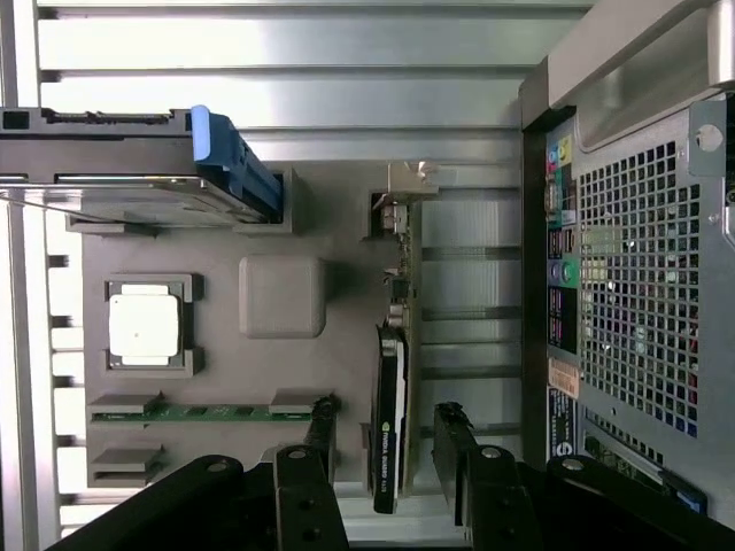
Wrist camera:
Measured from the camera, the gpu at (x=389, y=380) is 220 millimetres away.
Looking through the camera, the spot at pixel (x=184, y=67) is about 293 millimetres away.
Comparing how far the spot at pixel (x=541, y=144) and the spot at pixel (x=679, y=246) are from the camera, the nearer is the spot at pixel (x=679, y=246).
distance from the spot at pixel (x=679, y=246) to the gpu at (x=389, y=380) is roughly 133 millimetres
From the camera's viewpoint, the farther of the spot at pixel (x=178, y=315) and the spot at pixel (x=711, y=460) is the spot at pixel (x=178, y=315).
